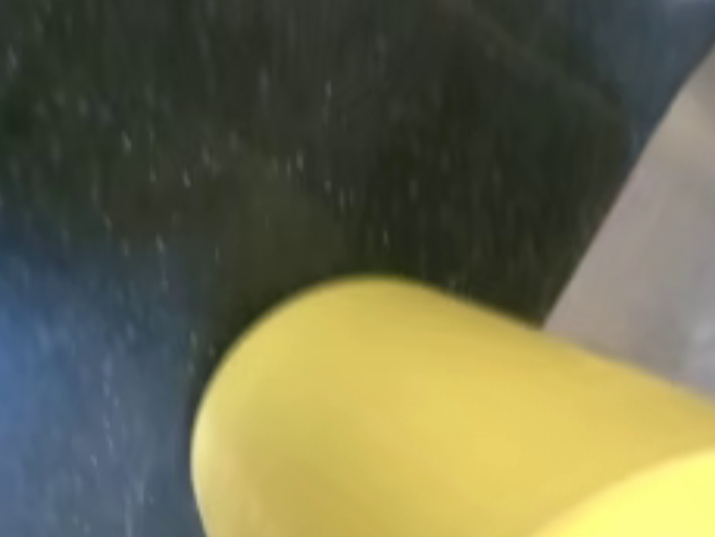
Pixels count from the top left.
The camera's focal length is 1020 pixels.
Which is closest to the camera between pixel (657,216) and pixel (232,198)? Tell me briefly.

From the camera's viewpoint, the closer of pixel (657,216) and pixel (232,198) is pixel (232,198).

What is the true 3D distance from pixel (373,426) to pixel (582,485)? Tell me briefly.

As the crow flies, pixel (373,426) to pixel (582,485) is 1.2 in.

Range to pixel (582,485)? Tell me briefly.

Pixel (582,485) sits 3.8 in from the camera.

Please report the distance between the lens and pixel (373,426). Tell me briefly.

Pixel (373,426) appears at a camera distance of 4.8 in.

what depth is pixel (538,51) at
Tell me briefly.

Looking through the camera, pixel (538,51) is about 6.8 in away.

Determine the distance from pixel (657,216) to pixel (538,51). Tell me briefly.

The 3D distance between pixel (657,216) and pixel (538,51) comes to 1.7 in.

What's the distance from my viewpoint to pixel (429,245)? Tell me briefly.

The camera is separated from pixel (429,245) by 6.8 in.

